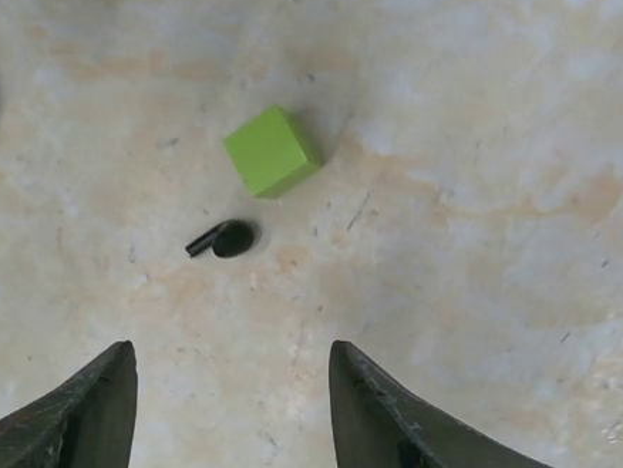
Q: What depth would a depth sensor at the camera report for the green cube? No need to be exact.
A: About 224 mm
Q: Find the true width of the green cube. No need to be exact.
A: About 26 mm
